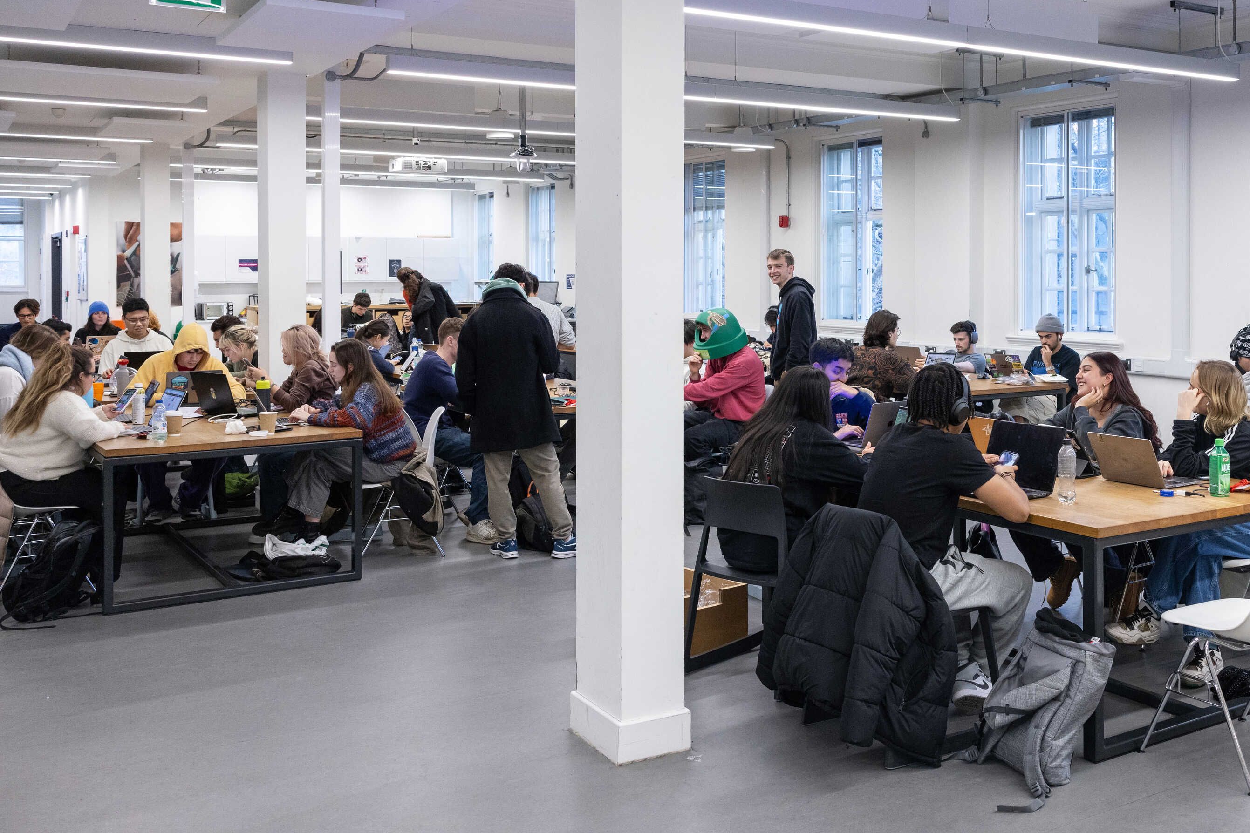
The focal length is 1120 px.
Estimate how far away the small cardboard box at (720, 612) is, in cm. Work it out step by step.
Opposite edges: (692, 569), (692, 656)
Real span: about 34.3 cm
Span in pixels = 656 - 569 = 87 px
Distance = focal length * real span / span in pixels = 1120 * 34.3 / 87 = 441.6 cm
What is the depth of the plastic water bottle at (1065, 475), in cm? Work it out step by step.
Opposite edges: (1067, 438), (1065, 504)
Real span: about 22.8 cm
Span in pixels = sqrt((1067 - 1065)^2 + (504 - 438)^2) = 66 px
Distance = focal length * real span / span in pixels = 1120 * 22.8 / 66 = 386.9 cm
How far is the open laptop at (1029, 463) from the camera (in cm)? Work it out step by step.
Opposite edges: (987, 445), (1062, 445)
Real span: about 26.7 cm
Span in pixels = 1062 - 987 = 75 px
Distance = focal length * real span / span in pixels = 1120 * 26.7 / 75 = 398.7 cm
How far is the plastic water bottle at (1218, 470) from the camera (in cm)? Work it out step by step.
Opposite edges: (1220, 437), (1219, 496)
Real span: about 20.7 cm
Span in pixels = sqrt((1220 - 1219)^2 + (496 - 437)^2) = 59 px
Distance = focal length * real span / span in pixels = 1120 * 20.7 / 59 = 392.9 cm
